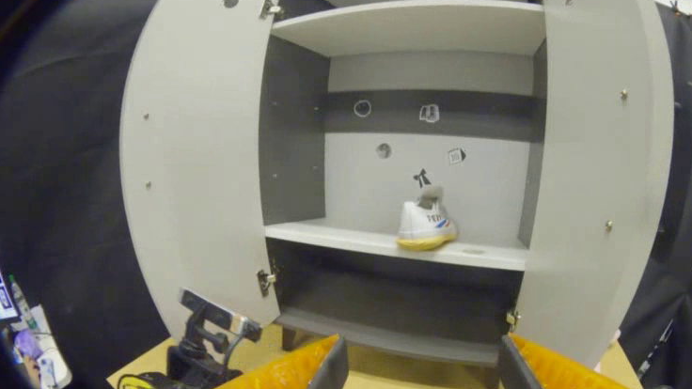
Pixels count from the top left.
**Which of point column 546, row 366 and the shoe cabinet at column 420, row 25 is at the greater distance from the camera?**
the shoe cabinet at column 420, row 25

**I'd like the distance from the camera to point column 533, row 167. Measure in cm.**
49.9 cm

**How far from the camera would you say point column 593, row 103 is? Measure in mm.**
172 mm

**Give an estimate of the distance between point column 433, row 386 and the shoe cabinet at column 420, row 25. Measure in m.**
0.796 m

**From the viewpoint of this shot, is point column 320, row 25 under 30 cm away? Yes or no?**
no

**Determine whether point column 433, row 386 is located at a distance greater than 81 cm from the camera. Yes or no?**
no

